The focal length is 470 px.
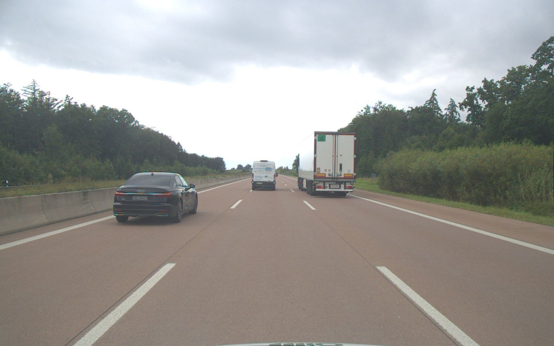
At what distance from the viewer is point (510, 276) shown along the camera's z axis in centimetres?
713

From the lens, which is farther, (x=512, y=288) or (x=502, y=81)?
(x=502, y=81)

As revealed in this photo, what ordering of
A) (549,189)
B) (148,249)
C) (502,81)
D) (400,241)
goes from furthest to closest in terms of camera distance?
(502,81) > (549,189) > (400,241) > (148,249)

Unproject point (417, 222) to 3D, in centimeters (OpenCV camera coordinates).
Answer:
(433, 158, 1479)

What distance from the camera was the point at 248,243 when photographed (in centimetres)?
1010

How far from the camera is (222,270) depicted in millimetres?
7335

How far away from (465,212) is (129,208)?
13.5 m

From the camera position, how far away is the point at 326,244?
9.99 meters

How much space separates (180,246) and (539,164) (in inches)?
881

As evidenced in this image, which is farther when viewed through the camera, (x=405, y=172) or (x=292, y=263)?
(x=405, y=172)

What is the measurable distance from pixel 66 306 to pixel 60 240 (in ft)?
18.5

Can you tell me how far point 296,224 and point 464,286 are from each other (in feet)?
25.1

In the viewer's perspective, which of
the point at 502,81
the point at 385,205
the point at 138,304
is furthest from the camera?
the point at 502,81

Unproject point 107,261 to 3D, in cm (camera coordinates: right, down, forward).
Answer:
(-296, 148, 794)

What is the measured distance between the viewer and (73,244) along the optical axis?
1004cm

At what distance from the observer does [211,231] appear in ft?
39.7

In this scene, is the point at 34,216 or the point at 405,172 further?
the point at 405,172

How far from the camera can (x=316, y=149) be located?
2766 cm

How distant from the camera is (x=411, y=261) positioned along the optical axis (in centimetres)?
819

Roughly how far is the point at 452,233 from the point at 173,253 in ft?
23.8

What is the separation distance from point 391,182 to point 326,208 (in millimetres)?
28183

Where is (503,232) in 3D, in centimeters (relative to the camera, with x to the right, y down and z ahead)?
(594, 158, 1246)

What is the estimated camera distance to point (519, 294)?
598 centimetres
